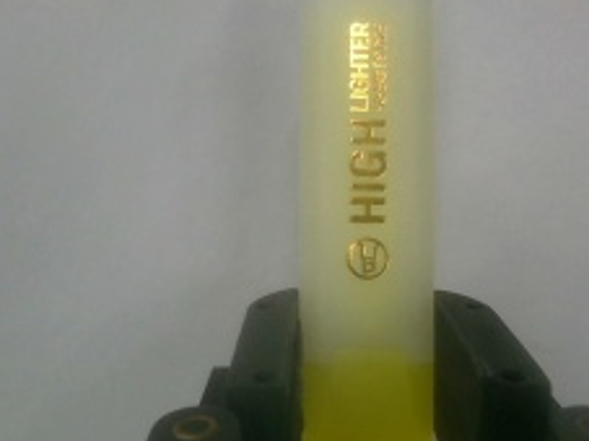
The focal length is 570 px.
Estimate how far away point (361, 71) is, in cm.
8.4
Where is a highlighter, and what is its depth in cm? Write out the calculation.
Location: (367, 125)
Edges: (299, 293), (432, 293)
Size in pixels = 432 - 299 = 133 px
Actual size ≈ 2.1 cm
Distance from the camera = focal length × actual size / size in pixels = 570 × 2.1 / 133 = 9.0 cm
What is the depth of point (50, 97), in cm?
13.5
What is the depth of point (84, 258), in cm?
12.9
